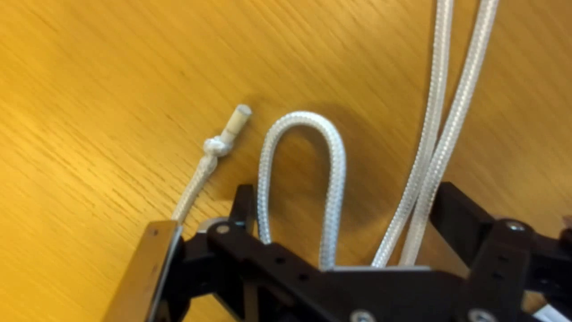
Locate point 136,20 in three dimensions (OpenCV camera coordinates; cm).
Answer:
(-6.3, -5.9, 13.9)

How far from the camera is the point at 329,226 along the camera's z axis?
0.152 m

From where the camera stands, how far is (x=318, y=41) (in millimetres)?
142

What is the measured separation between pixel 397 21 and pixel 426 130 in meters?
0.049

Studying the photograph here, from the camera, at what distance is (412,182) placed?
0.157 metres

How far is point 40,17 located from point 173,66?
57mm

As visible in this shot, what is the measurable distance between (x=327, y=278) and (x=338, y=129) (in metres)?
0.082

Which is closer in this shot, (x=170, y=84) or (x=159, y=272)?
(x=159, y=272)

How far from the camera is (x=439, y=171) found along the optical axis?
154mm

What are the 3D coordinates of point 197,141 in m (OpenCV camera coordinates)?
(-0.041, -0.009, 0.152)

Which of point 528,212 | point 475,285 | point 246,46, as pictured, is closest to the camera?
point 475,285

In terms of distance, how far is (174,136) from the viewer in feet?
0.497

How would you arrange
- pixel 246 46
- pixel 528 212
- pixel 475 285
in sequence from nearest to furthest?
pixel 475 285, pixel 246 46, pixel 528 212

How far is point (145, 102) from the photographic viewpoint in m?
0.148

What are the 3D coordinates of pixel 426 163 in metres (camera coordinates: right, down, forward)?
(0.066, 0.001, 0.154)

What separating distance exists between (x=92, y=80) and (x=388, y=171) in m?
0.141

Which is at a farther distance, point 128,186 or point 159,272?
point 128,186

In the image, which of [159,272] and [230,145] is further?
[230,145]

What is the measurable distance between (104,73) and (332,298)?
0.133 metres

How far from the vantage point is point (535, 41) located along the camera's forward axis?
0.148 m

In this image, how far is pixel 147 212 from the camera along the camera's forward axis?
0.526 ft

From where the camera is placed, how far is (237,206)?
133mm

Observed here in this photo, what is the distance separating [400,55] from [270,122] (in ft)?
0.213
